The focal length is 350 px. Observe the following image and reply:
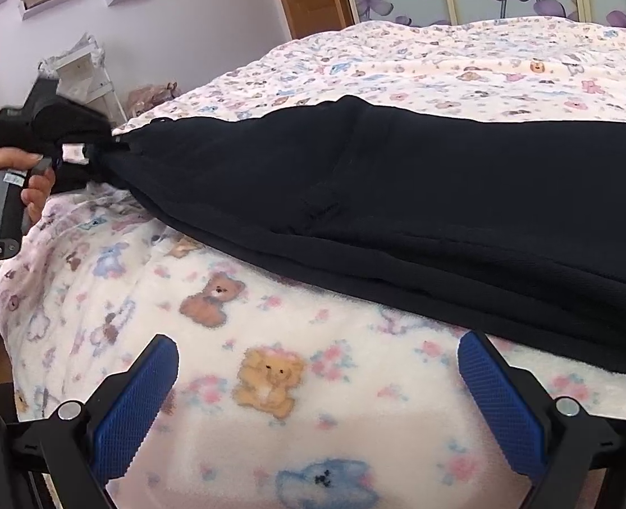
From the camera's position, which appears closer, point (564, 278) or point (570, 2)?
point (564, 278)

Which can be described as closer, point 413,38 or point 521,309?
point 521,309

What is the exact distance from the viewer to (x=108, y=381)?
7.9cm

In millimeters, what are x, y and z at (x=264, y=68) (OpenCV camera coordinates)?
(-126, -472, 793)

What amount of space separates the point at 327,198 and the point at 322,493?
0.176 m

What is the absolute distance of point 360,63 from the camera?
631 millimetres

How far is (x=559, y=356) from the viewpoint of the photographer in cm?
10.2

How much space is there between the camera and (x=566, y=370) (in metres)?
0.097

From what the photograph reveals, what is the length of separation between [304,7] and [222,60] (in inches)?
37.80

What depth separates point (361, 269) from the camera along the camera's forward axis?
6.05 inches

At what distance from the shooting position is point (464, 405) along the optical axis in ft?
0.333

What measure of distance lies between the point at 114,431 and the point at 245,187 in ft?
0.739

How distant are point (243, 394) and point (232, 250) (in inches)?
3.77

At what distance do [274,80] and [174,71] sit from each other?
2.116 m

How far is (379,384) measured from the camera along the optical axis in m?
0.119

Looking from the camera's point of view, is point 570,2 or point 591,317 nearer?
point 591,317

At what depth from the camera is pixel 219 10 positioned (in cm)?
236.4

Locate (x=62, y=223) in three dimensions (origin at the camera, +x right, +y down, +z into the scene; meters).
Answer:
(-0.294, -0.033, 0.330)

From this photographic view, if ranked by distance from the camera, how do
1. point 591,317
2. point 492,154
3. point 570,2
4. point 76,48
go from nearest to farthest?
1. point 591,317
2. point 492,154
3. point 570,2
4. point 76,48

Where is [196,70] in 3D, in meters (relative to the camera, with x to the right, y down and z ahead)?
(-0.942, -1.454, 2.384)

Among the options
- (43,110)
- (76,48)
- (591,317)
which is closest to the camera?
(591,317)

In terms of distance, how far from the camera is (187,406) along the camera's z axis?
0.129 m

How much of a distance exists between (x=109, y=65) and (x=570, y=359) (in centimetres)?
266.8
